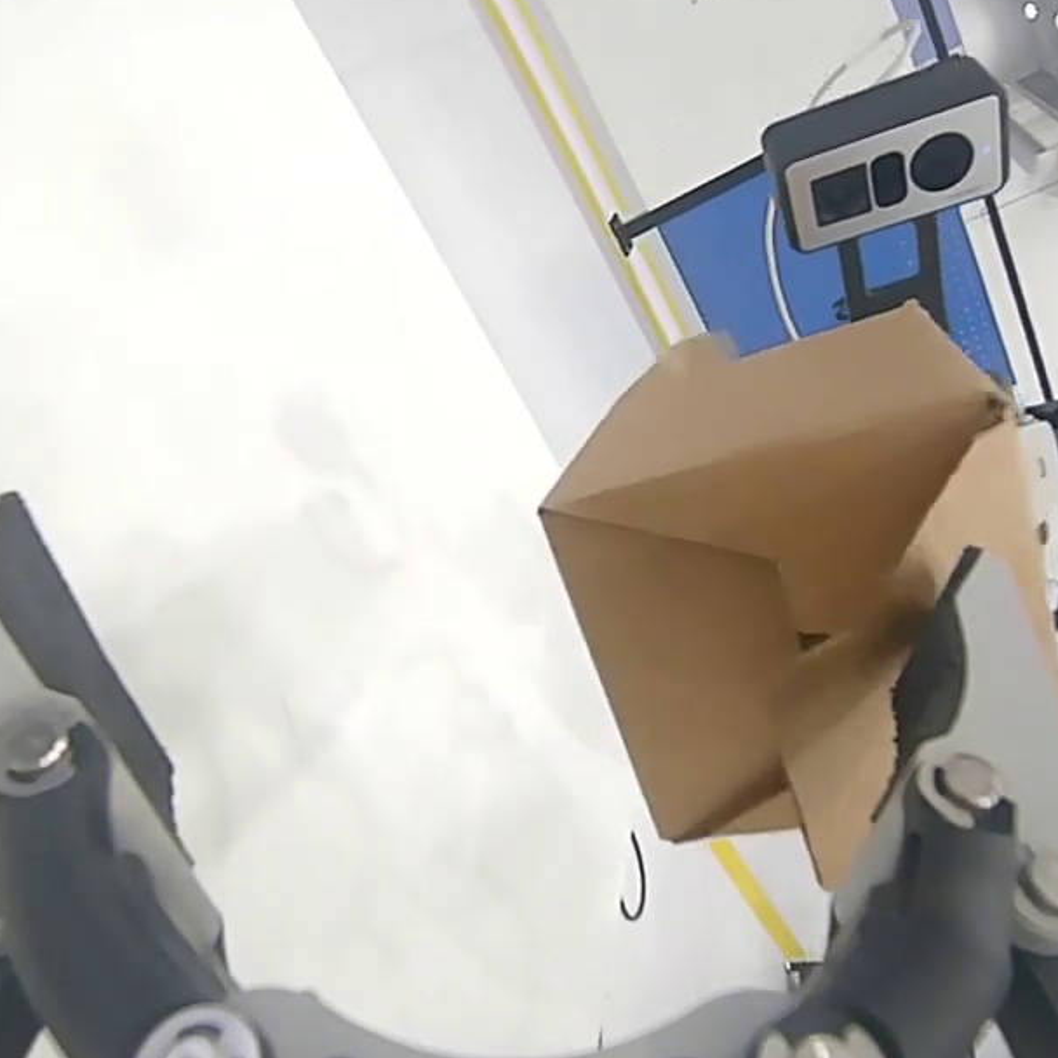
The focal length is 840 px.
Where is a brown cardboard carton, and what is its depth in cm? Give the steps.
Position in the image: (761, 524)
Opposite edges: (600, 674), (1033, 511)
Size in pixels = √((1033 − 600)² + (674 − 511)²) = 463 px
Actual size ≈ 8.2 cm
Distance = focal length × actual size ÷ size in pixels = 840 × 8.2 ÷ 463 = 14.9 cm
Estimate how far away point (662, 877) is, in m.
1.899
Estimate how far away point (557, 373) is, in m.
2.266
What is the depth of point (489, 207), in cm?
221.3
